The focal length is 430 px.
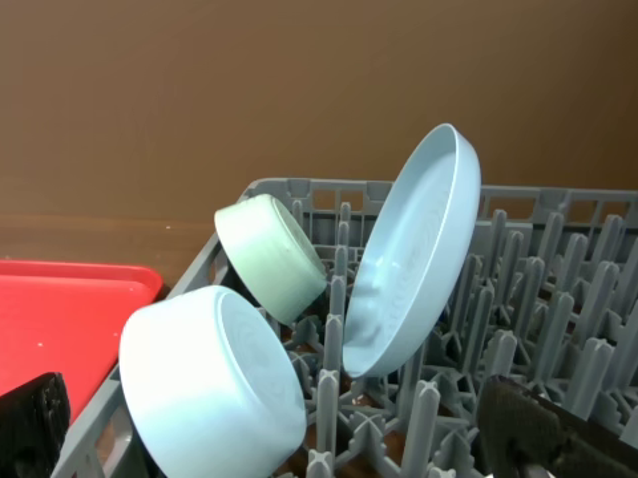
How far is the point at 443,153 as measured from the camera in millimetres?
323

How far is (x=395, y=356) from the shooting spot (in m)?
0.248

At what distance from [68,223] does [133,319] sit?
516 mm

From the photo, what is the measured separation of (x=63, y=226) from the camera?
0.623 meters

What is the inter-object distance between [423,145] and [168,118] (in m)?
0.390

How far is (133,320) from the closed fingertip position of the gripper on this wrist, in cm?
14.9

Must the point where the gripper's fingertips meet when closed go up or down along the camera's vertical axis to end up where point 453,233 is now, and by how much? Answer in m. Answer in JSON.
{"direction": "up", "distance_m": 0.038}

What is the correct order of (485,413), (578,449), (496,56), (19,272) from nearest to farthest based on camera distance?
(578,449)
(485,413)
(19,272)
(496,56)

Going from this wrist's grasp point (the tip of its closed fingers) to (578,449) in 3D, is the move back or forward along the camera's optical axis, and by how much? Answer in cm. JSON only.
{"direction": "back", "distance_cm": 2.4}

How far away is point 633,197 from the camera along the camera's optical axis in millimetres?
506

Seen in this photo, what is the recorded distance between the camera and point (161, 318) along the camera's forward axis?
0.697 ft

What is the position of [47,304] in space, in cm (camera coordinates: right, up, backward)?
(-29.1, -7.1, -43.2)

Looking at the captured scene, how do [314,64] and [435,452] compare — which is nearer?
[435,452]

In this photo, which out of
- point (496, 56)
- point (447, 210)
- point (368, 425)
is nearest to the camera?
point (447, 210)

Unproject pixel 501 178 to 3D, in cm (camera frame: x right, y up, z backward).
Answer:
(24.0, 8.0, -59.8)

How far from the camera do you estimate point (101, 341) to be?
1.256ft

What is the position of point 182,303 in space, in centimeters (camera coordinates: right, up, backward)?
(-7.2, -3.4, -22.3)

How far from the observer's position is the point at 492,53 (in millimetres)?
534

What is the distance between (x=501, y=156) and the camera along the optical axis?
0.585m

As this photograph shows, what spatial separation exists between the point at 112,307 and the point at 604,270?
0.452 metres

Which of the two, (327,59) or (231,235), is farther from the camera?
(327,59)

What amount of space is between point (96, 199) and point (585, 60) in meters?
0.683

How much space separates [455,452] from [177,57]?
1.759ft

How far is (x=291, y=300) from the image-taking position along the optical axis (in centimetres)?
34.1

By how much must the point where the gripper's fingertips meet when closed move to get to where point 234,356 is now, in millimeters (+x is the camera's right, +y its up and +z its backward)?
(-29, -20, -104)

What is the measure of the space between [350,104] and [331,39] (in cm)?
8.2
